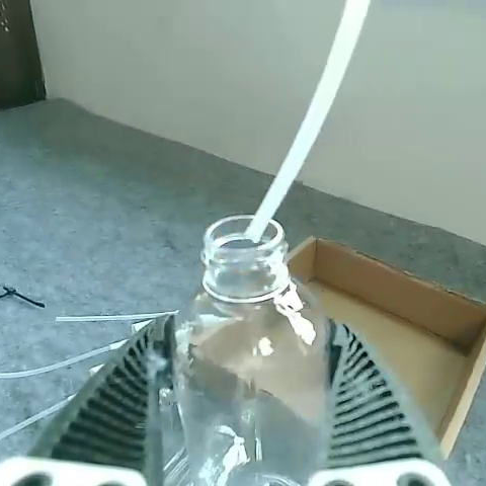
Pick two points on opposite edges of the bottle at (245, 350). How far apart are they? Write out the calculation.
Real size ≈ 3.7 cm
Opposite edges: (173, 350), (326, 350)
Size in pixels = 326 - 173 = 153 px
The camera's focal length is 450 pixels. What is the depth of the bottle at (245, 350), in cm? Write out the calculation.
Distance = focal length × real size / size in pixels = 450 × 3.7 / 153 = 10.9 cm
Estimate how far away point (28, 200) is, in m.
0.469
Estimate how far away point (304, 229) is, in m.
0.465
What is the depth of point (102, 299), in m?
0.357
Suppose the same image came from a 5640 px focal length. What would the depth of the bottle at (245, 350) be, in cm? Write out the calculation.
Distance = focal length × real size / size in pixels = 5640 × 3.7 / 153 = 136.4 cm
